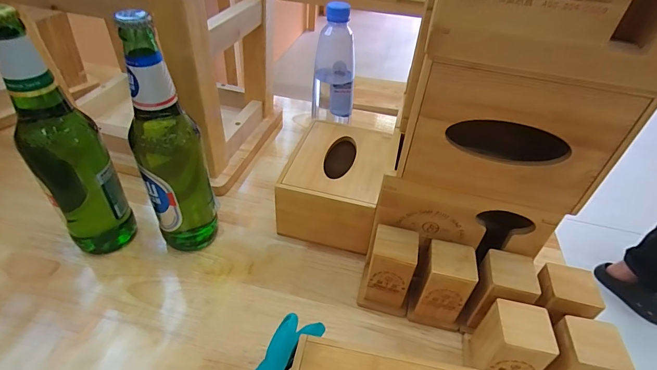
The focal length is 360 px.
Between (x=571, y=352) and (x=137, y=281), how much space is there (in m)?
0.431

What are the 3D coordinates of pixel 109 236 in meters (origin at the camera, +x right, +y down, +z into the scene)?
(-0.260, 0.061, 0.424)

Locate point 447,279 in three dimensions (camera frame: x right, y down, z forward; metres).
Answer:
(0.113, 0.089, 0.341)

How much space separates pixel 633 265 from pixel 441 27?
1409 mm

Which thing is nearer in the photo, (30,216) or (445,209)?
(445,209)

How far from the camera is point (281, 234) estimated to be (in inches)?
18.24

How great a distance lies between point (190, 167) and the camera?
0.372m

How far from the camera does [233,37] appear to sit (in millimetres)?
471

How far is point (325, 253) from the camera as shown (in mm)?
451

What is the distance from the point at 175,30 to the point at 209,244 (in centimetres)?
24.8

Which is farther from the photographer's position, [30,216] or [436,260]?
[30,216]

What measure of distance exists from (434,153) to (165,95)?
0.813 feet

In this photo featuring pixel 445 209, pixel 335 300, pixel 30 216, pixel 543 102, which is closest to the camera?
pixel 543 102

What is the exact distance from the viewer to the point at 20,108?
31.8cm

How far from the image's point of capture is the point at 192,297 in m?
0.393

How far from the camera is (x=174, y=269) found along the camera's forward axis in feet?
1.386

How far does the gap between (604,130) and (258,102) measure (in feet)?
1.603

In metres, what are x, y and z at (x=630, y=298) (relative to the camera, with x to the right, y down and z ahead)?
(1.064, 0.401, 1.264)

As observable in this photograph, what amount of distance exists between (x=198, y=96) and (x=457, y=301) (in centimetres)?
36.5

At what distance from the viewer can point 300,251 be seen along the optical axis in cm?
44.8

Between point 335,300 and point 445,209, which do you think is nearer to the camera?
point 445,209

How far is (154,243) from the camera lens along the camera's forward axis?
0.446 metres

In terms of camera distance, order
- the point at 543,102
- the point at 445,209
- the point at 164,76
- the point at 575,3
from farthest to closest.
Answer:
1. the point at 445,209
2. the point at 164,76
3. the point at 543,102
4. the point at 575,3
